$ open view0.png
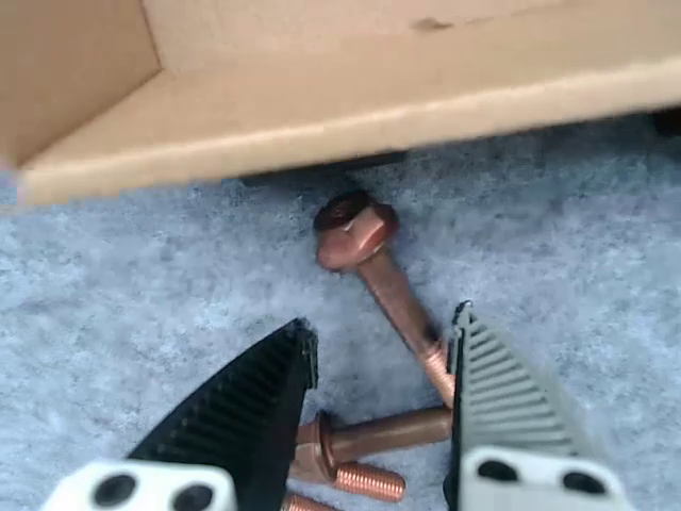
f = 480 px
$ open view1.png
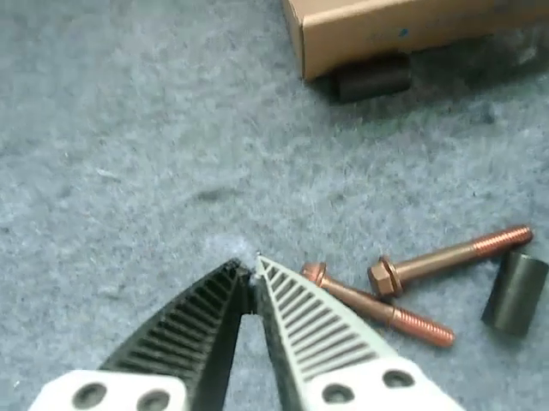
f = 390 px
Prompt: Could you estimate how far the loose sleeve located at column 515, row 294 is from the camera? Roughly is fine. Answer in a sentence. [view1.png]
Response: I'd say 0.16 m.

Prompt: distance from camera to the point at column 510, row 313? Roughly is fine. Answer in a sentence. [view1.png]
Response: The camera is 0.16 m from the point at column 510, row 313.

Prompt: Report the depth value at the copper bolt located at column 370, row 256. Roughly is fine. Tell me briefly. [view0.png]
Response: 0.11 m.

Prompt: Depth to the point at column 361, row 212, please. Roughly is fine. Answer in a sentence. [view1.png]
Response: The camera is 0.19 m from the point at column 361, row 212.

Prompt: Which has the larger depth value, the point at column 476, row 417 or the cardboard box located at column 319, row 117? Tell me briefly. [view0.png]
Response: Farther: the point at column 476, row 417

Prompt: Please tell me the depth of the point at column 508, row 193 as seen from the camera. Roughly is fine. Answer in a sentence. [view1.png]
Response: The point at column 508, row 193 sits about 0.18 m away.

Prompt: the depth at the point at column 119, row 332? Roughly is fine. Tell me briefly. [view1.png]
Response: Around 0.20 m.

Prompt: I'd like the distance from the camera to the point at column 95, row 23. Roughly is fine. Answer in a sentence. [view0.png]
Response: That's 0.08 m.

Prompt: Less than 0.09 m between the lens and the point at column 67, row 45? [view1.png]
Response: no

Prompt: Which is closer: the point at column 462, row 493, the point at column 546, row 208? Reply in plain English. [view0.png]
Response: The point at column 462, row 493, by the look of it.

